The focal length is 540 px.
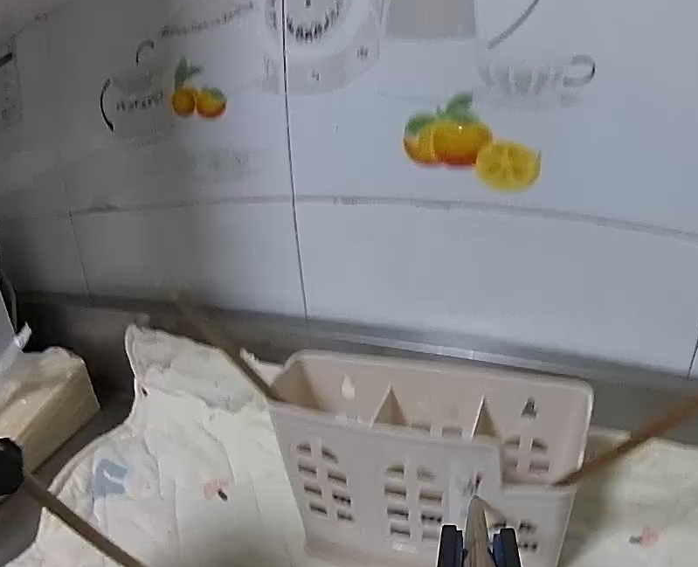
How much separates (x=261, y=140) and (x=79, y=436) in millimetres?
398

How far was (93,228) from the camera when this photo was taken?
0.588 meters

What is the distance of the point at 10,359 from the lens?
1.685 ft

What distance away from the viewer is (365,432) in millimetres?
293

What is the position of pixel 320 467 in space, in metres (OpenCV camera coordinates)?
(-0.020, 0.114, 0.326)

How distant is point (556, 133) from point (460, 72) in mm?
78

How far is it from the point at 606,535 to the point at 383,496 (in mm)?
189

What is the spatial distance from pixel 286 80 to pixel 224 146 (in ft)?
0.281

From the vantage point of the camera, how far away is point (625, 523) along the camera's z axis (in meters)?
0.346

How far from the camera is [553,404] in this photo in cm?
31.0

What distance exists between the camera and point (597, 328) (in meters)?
0.375

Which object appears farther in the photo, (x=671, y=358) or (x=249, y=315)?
(x=249, y=315)

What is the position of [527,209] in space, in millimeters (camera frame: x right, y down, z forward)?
(124, -56, 369)

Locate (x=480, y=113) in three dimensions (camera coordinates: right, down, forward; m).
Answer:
(0.085, -0.122, 0.358)

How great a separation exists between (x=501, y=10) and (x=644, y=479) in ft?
1.192

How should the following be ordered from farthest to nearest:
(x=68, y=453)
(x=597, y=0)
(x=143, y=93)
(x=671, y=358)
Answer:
(x=68, y=453) > (x=143, y=93) > (x=671, y=358) > (x=597, y=0)

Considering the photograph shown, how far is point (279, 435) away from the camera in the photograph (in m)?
0.331

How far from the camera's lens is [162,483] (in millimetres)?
461

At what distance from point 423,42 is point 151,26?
0.877 ft

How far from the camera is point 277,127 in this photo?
1.424ft

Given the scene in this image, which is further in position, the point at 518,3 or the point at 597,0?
the point at 518,3

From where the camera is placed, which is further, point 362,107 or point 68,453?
point 68,453

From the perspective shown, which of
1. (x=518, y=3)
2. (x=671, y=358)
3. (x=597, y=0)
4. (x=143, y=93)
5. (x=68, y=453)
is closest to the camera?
(x=597, y=0)
